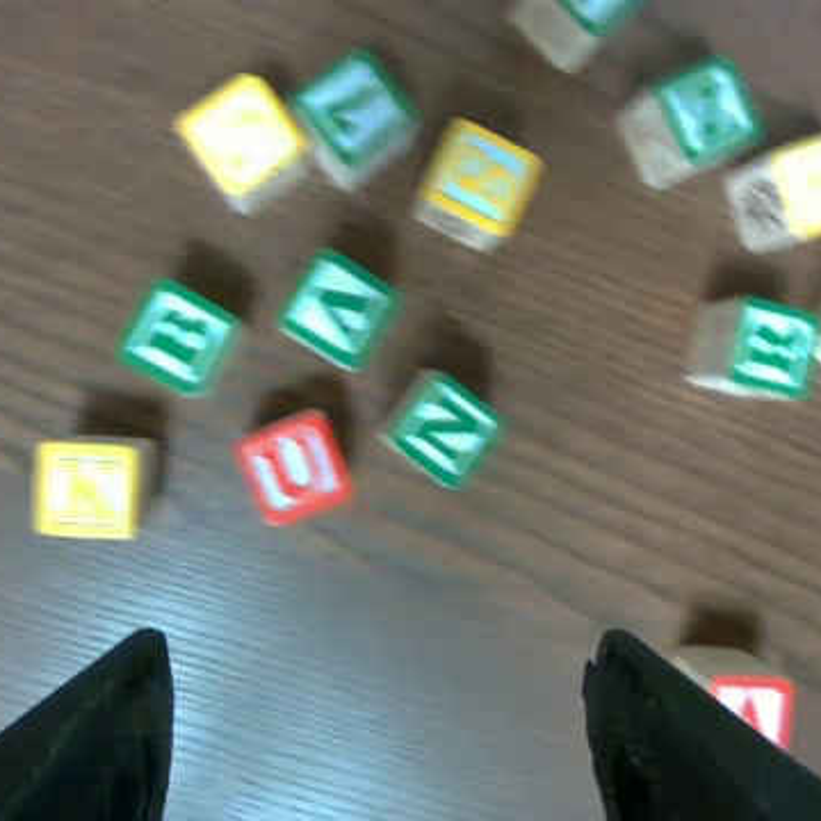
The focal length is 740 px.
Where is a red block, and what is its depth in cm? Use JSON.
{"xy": [290, 459], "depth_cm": 24.2}
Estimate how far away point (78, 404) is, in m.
0.266
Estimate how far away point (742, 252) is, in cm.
28.3
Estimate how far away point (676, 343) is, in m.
0.283
